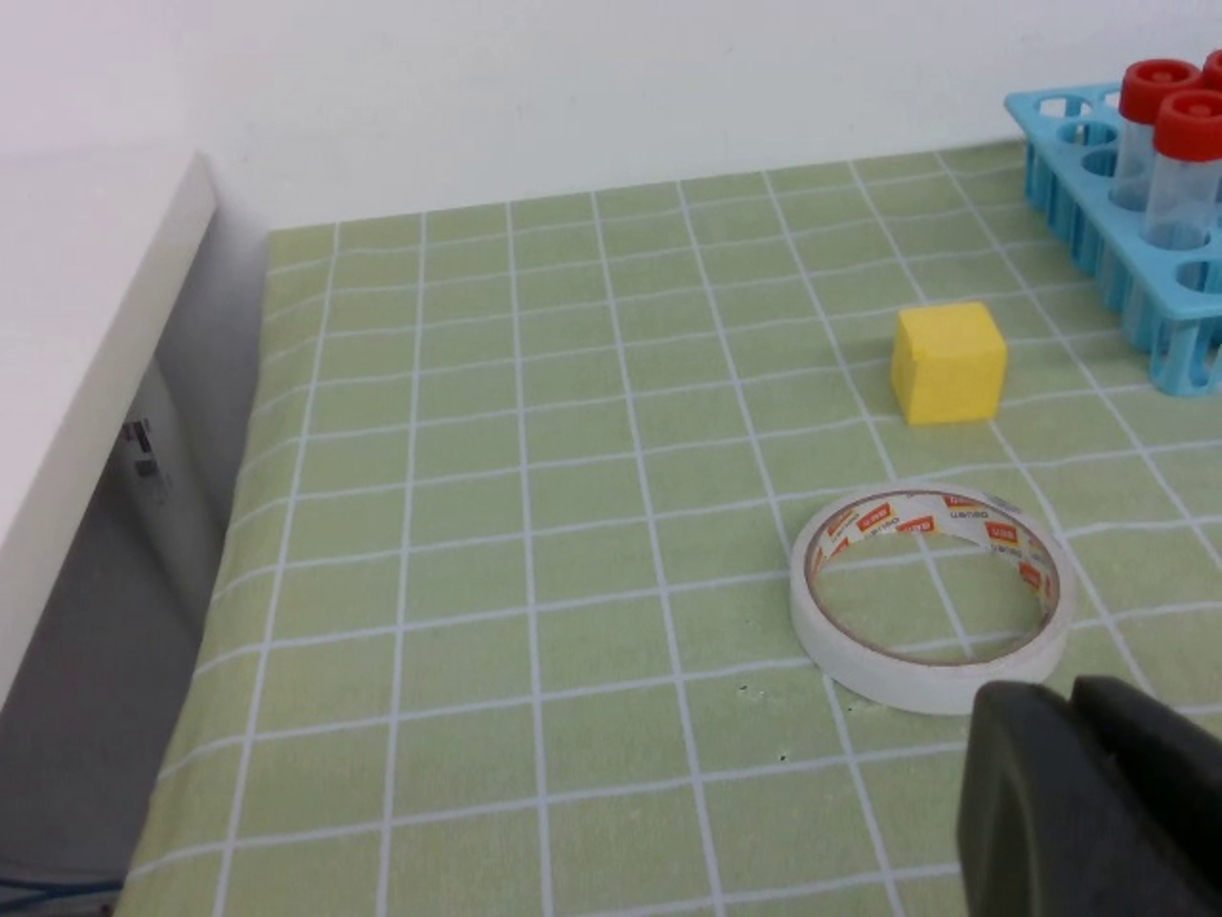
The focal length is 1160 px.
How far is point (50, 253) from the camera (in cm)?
59.0
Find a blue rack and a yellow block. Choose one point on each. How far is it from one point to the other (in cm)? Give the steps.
Blue rack: at (1179, 331), depth ≈ 48.8 cm
Yellow block: at (949, 362), depth ≈ 48.9 cm
Offset in the image plane ≈ 9.5 cm
Depth offset = 48.9 − 48.8 = 0.1 cm
Distance = √(offset in the image plane² + depth offset²) = √(9.5² + 0.1²) = 9.5 cm
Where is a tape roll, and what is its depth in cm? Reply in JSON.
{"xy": [930, 598], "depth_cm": 43.1}
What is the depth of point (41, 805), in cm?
83.0
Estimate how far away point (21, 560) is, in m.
0.428
